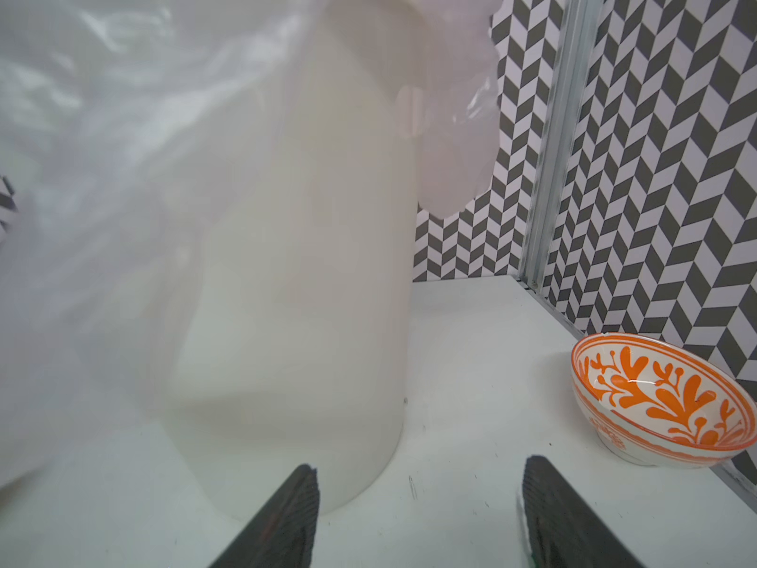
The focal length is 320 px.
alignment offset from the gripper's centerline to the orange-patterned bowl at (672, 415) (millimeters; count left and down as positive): (-231, 118)
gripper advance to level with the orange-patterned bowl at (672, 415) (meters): 0.14
